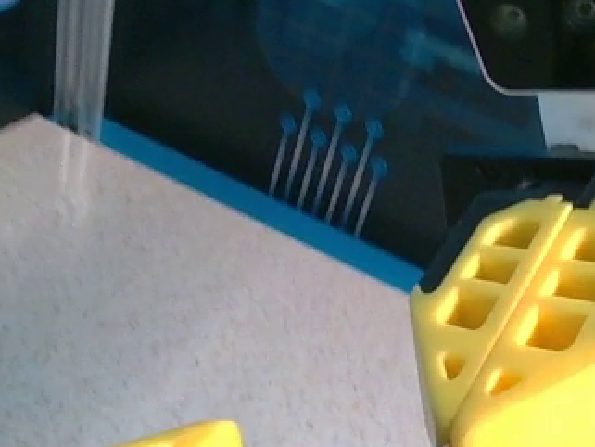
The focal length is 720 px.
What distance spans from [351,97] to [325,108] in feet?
0.111

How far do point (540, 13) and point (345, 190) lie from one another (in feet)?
2.087

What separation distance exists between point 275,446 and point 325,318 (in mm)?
153

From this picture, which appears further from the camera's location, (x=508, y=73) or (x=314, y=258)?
(x=314, y=258)

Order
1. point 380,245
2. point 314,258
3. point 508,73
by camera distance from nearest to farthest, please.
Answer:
point 508,73, point 314,258, point 380,245

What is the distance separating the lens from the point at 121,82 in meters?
0.871

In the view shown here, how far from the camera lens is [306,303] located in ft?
2.302

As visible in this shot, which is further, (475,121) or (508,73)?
(475,121)

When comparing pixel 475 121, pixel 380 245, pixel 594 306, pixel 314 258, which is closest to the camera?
pixel 594 306

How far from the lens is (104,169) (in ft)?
2.650

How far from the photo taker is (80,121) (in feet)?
2.915

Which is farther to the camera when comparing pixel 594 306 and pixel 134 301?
pixel 134 301

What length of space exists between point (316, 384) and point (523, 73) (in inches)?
19.10

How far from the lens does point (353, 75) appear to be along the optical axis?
0.725 metres

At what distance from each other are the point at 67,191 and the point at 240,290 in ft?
0.684

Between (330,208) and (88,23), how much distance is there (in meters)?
0.333

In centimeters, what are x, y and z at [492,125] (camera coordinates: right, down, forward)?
(18.8, -9.5, 67.9)

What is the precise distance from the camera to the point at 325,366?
64.2cm

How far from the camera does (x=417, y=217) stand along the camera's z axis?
30.18 inches

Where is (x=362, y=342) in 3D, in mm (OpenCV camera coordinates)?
(61, 110, 674)

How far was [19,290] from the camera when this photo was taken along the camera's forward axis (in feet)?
2.120

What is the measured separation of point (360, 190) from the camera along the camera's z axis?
0.785m

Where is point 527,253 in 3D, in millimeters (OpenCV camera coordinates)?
(49, 6, 148)
